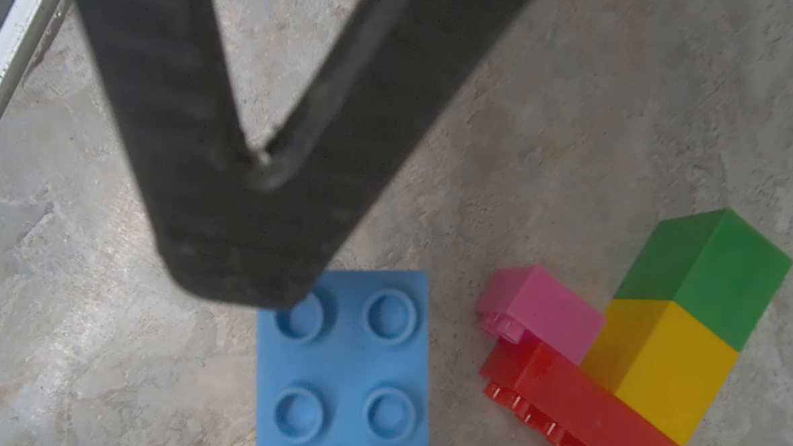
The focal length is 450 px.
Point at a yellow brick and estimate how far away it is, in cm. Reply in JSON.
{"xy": [666, 368], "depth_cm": 16.5}
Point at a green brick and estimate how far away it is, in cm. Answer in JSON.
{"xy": [708, 268], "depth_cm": 16.6}
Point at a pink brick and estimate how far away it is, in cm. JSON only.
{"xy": [545, 309], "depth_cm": 16.4}
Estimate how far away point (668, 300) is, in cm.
16.6
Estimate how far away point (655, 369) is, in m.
0.164
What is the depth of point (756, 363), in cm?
20.7
